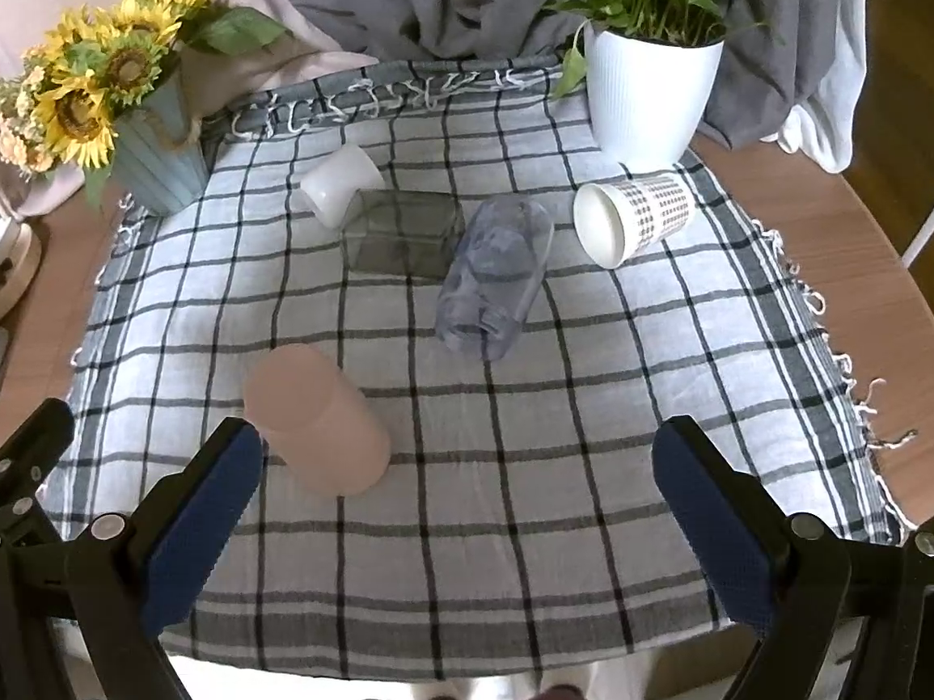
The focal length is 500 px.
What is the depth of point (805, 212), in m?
0.444
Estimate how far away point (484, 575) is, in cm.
28.0
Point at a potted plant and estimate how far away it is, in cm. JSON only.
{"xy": [652, 29], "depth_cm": 40.6}
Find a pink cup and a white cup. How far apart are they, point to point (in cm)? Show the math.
Pink cup: pixel (311, 416), depth ≈ 25.1 cm
White cup: pixel (329, 187), depth ≈ 44.5 cm
Gap in the image plane ≈ 16.4 cm
Depth gap = 44.5 - 25.1 = 19.4 cm
Total distance = sqrt(gap in the image plane^2 + depth gap^2) = sqrt(16.4^2 + 19.4^2) = 25.4 cm
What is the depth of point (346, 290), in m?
0.436
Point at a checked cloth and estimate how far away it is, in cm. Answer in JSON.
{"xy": [518, 537], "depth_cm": 29.4}
